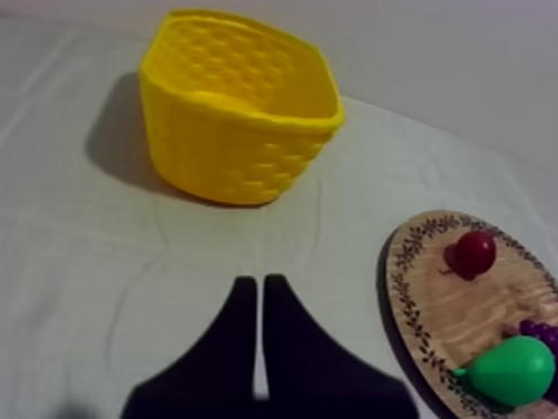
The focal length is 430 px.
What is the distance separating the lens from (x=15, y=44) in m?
0.556

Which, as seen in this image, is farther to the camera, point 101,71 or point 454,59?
point 454,59

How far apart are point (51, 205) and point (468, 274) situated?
0.451 metres

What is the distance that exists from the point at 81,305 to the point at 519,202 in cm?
70.9

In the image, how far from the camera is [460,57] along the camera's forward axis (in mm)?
688

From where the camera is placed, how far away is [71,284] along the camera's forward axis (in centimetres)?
30.8

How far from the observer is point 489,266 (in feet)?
1.484

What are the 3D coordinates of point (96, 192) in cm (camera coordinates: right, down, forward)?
(-17.8, -1.7, 39.5)

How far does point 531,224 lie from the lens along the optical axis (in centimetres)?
64.6

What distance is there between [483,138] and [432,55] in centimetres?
21.9

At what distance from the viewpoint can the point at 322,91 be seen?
0.467 meters

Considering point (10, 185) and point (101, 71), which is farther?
point (101, 71)

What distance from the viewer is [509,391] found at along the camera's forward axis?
31.8 centimetres

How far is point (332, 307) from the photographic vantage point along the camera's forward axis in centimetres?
38.1

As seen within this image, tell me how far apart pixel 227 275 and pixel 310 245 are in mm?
103

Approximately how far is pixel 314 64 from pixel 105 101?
27.0 centimetres

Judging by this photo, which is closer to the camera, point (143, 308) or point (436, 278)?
point (143, 308)

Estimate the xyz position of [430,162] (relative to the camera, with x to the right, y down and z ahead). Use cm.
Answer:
(24.7, -7.7, 66.9)

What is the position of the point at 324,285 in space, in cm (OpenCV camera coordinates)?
(4.3, 7.1, 39.9)

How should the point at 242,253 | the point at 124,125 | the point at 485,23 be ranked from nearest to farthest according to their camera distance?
the point at 242,253 < the point at 124,125 < the point at 485,23

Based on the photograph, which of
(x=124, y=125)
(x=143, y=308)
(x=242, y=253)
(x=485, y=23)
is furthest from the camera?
(x=485, y=23)

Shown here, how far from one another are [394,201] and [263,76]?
23.5cm

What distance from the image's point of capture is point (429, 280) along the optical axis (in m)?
0.439
